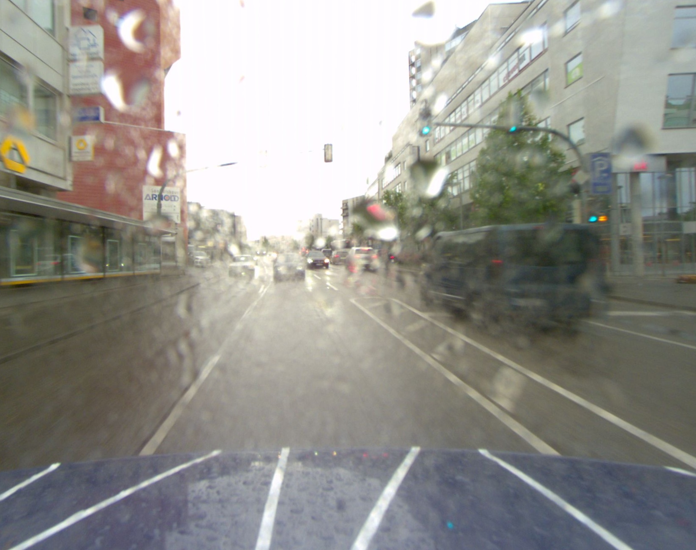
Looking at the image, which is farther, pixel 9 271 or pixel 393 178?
pixel 393 178

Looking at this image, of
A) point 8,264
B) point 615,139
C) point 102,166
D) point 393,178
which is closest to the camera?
point 8,264

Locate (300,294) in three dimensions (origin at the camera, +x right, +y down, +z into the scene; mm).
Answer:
(-1885, 710, 14277)

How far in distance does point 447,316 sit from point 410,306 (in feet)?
5.84

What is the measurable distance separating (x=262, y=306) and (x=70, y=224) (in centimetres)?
677

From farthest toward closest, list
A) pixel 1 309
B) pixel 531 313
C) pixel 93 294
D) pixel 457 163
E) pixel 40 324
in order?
pixel 457 163, pixel 93 294, pixel 1 309, pixel 40 324, pixel 531 313

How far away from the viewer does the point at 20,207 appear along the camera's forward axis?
816cm

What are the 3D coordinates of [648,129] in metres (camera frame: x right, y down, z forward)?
(16.90, -8.47, 24.84)

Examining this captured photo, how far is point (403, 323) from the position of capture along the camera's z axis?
872 cm

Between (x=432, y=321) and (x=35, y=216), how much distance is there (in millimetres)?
10654

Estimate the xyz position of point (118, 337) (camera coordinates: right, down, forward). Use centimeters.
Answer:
(-480, 131, 742)

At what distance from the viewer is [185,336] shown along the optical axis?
754 centimetres

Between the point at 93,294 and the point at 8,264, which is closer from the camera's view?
the point at 8,264

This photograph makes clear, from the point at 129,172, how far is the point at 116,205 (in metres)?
2.80

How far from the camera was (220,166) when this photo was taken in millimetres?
18819

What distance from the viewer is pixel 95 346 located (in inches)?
262

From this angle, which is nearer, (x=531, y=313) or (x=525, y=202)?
(x=531, y=313)

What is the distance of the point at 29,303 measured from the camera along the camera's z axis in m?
9.73

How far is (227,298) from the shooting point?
44.5 feet

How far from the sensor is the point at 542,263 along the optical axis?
6097 mm

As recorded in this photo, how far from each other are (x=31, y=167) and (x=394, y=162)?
6975 cm

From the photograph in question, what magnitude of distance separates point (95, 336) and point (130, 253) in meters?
11.7

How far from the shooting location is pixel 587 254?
606 cm
